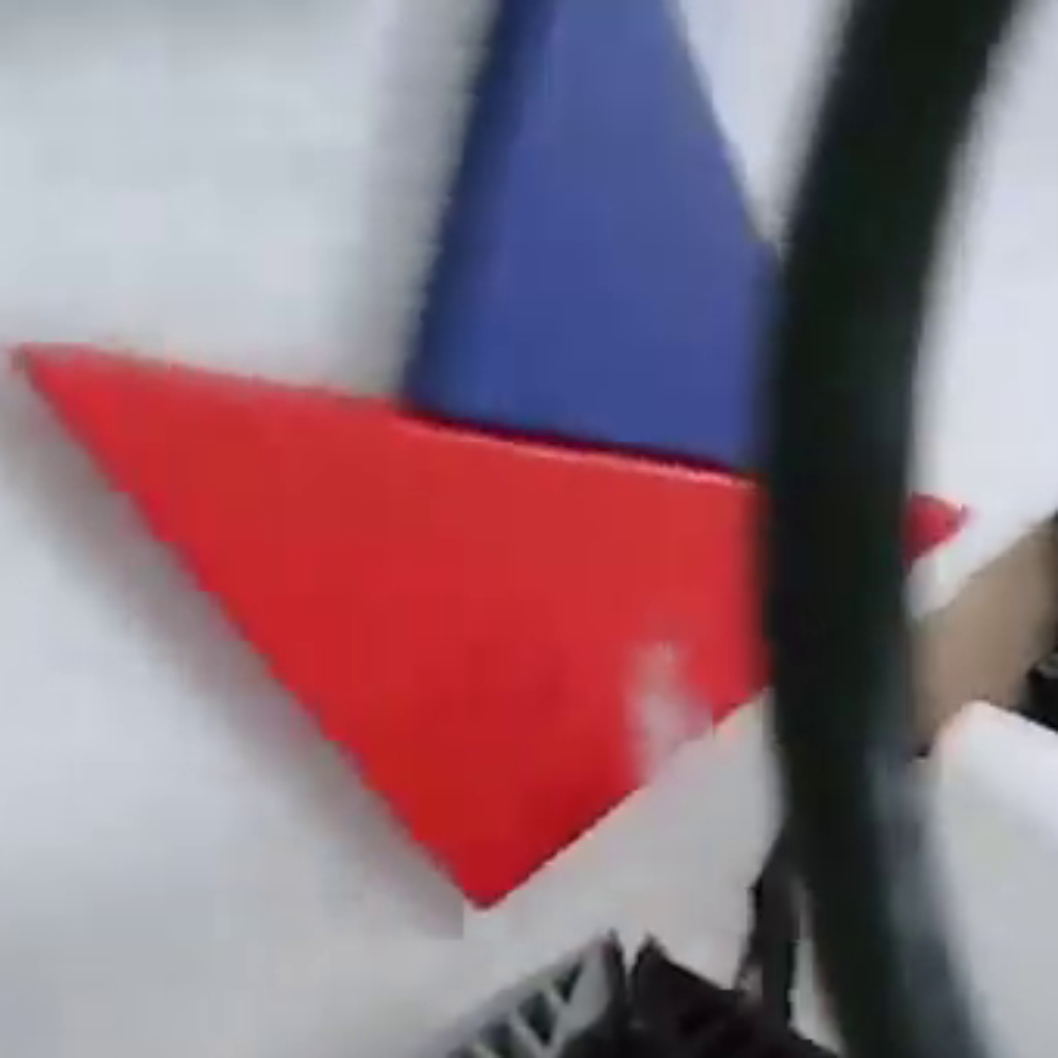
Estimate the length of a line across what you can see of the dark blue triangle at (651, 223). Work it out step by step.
True span ~ 2.8 cm
Edges: (452, 191), (760, 241)
Apparent span = sqrt((760 - 452)**2 + (241 - 191)**2) = 312 px
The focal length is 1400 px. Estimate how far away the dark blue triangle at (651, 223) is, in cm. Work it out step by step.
Distance = focal length * true span / apparent span = 1400 * 2.8 / 312 = 12.6 cm
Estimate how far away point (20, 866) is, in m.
0.128
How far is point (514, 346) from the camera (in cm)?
12.1
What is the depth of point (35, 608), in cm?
12.0
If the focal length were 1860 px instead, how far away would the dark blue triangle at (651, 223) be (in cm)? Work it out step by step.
Distance = focal length * true span / apparent span = 1860 * 2.8 / 312 = 16.7 cm
